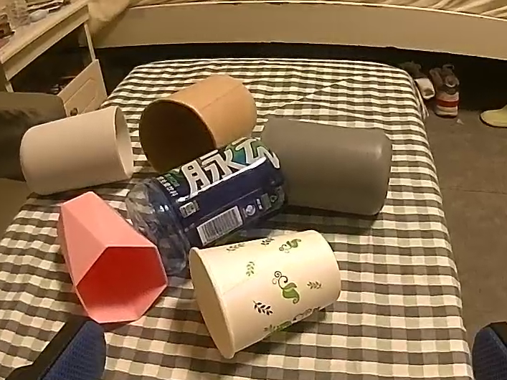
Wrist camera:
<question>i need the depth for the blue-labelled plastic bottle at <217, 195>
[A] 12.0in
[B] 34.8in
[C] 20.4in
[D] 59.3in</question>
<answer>[A] 12.0in</answer>
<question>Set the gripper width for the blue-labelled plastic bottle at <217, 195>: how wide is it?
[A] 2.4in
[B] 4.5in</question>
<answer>[A] 2.4in</answer>
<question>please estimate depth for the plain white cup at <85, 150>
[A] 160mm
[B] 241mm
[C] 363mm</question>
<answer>[C] 363mm</answer>
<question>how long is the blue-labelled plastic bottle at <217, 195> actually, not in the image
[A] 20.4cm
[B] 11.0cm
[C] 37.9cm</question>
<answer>[B] 11.0cm</answer>
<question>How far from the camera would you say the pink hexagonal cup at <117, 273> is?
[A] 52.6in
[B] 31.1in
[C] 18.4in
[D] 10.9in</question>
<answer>[D] 10.9in</answer>
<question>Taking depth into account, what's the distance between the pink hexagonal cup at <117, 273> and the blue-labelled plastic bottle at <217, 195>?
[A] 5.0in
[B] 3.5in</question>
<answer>[B] 3.5in</answer>
